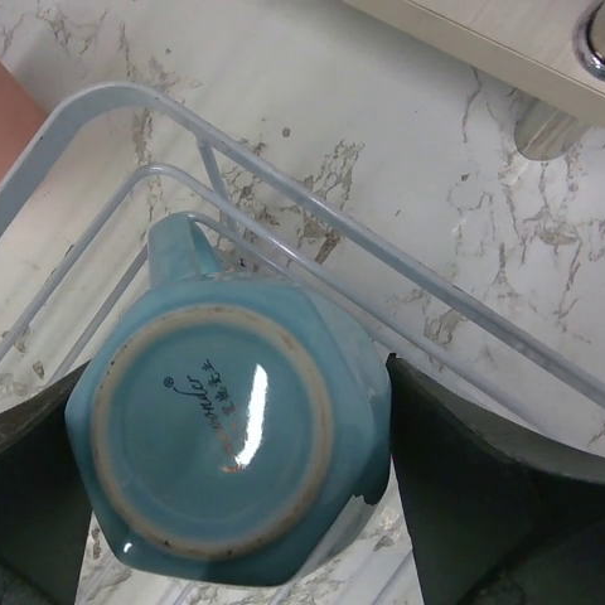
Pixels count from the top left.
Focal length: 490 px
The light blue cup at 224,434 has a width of 0.064 meters.
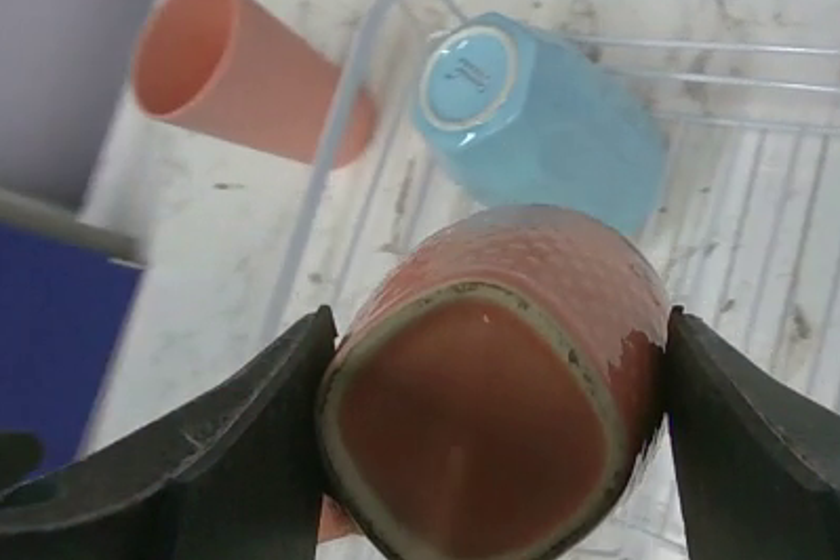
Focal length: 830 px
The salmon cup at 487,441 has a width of 0.067 meters.
